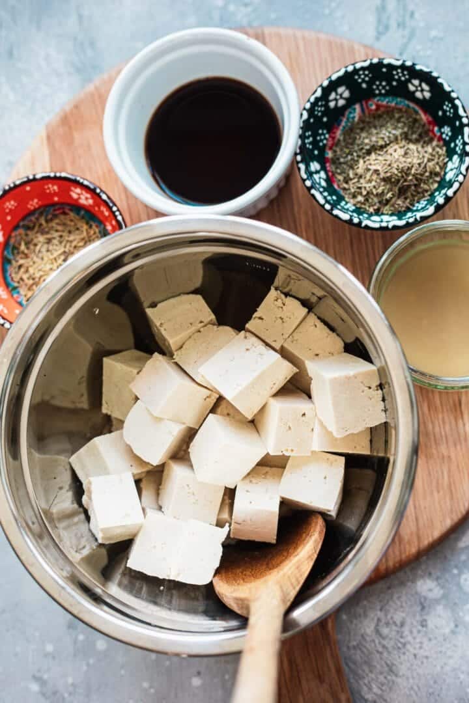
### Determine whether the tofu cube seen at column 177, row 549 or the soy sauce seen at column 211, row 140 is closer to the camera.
The tofu cube is nearer the lens.

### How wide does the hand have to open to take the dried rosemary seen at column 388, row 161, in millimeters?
Looks like 55 millimeters.

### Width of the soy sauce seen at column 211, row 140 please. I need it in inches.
2.8 inches wide.

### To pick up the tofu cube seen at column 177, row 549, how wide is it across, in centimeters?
2.7 centimeters or so.

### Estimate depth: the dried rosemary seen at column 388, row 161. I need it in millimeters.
That's 500 millimeters.

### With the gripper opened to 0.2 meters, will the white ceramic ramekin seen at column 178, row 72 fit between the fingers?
yep

